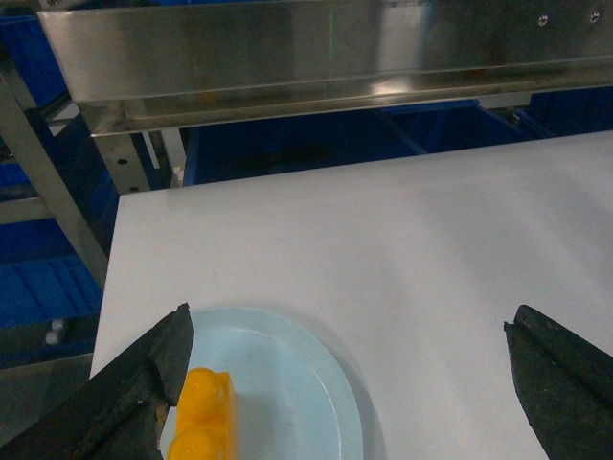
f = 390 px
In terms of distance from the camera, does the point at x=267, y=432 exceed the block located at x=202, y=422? Yes.
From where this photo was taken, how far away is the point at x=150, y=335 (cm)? 8.4 cm.
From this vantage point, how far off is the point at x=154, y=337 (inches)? 3.3 in.
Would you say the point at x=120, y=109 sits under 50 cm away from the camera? Yes.
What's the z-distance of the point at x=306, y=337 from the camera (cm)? 29.0 cm.
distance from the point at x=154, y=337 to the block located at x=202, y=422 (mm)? 145 mm.
